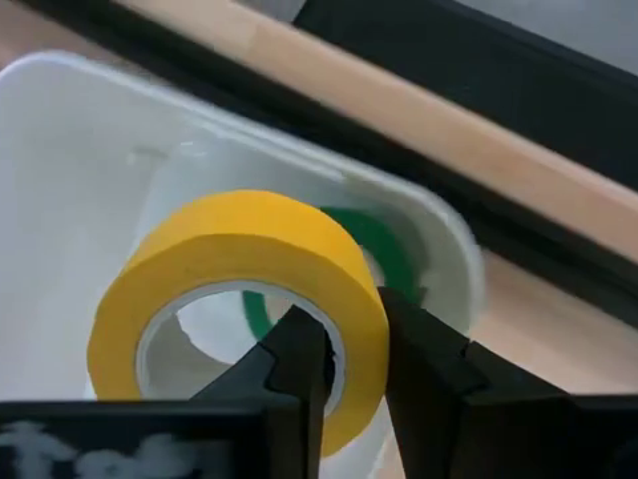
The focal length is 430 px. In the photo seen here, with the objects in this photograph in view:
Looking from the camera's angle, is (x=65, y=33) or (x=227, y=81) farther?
(x=65, y=33)

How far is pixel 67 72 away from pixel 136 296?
7.4 centimetres

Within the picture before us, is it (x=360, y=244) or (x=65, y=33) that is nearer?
(x=360, y=244)

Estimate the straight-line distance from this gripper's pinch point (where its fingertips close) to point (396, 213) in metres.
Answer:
0.052

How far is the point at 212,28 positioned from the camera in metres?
0.178

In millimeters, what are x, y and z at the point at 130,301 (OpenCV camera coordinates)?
(-37, 12, 84)

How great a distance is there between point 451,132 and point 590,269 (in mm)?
70

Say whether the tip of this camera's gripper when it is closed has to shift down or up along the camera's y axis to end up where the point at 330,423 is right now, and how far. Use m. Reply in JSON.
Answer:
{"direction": "down", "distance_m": 0.021}

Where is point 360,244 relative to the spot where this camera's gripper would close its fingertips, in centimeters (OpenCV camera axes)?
(0.5, -1.6, 4.5)

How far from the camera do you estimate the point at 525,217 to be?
0.153 m

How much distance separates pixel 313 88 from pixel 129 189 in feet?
0.289

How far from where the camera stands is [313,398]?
0.214ft

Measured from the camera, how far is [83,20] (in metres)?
0.191

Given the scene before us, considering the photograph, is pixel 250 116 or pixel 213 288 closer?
pixel 213 288

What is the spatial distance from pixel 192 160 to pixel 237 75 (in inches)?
1.74

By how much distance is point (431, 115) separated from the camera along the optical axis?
0.166m

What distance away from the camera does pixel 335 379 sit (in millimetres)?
90

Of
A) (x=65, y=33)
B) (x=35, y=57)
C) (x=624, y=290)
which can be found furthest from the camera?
(x=65, y=33)

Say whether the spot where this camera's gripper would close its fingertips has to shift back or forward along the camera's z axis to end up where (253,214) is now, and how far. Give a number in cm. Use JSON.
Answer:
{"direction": "back", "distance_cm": 2.1}

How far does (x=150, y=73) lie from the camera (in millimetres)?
186

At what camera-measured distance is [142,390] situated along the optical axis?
9.1 cm

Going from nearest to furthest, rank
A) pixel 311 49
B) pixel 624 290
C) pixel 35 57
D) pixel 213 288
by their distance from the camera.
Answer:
pixel 213 288, pixel 35 57, pixel 624 290, pixel 311 49

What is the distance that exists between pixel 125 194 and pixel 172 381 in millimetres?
109

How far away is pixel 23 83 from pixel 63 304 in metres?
0.092

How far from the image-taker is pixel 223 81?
0.559 feet

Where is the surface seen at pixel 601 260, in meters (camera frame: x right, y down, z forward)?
(0.099, 0.007, 0.150)

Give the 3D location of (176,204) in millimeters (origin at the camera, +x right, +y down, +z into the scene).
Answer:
(-64, -16, 194)
